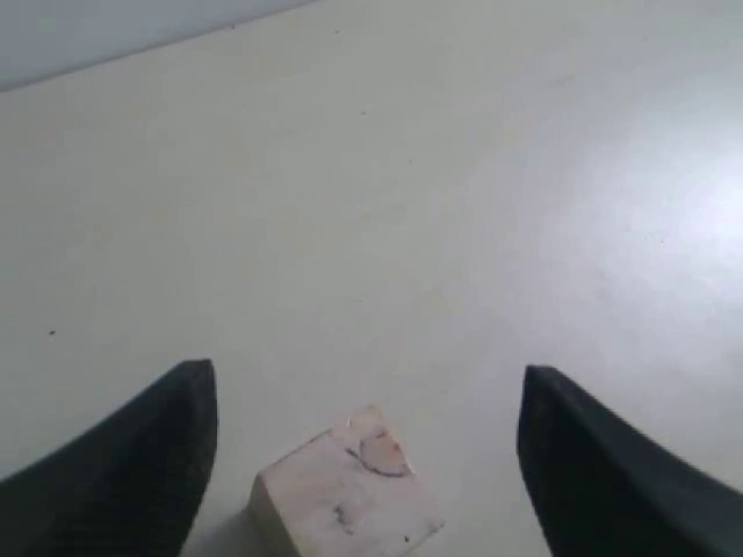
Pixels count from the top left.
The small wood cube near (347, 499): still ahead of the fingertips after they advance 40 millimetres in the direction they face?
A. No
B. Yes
A. No
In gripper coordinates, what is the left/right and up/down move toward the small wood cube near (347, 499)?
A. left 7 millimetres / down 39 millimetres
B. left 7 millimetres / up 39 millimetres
A. left 7 millimetres / down 39 millimetres
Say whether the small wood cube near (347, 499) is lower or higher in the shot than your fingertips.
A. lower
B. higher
A. lower
